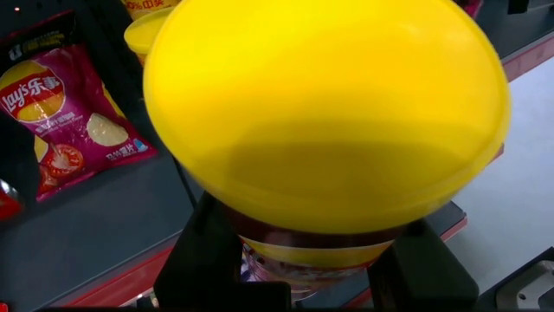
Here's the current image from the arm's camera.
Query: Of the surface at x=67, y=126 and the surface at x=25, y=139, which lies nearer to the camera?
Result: The surface at x=67, y=126.
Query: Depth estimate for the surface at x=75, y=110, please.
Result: 35.7 centimetres.
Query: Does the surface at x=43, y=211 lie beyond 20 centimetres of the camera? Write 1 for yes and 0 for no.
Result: 1
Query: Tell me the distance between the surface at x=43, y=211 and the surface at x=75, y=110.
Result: 14.4 centimetres.
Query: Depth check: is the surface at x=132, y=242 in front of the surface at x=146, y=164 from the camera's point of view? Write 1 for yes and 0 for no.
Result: 1
